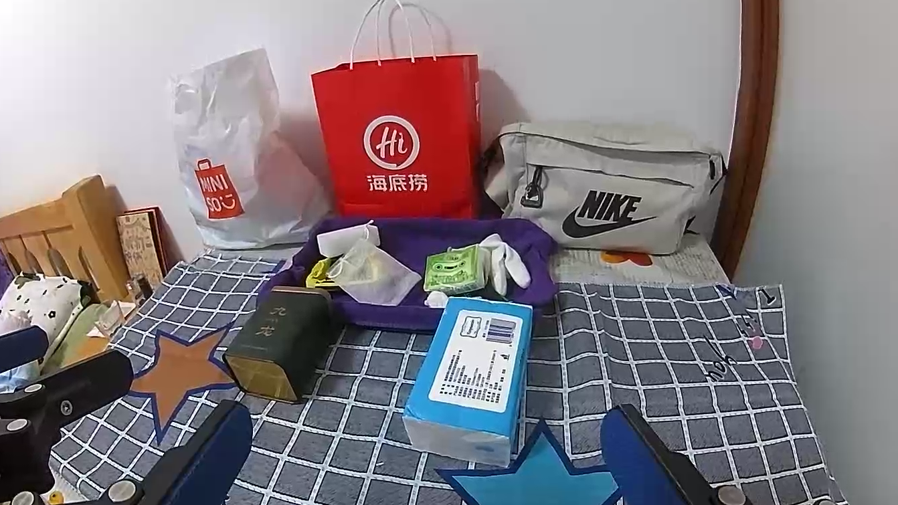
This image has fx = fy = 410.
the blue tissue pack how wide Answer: Roughly 0.091m.
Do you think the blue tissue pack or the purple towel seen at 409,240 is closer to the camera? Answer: The blue tissue pack is closer to the camera.
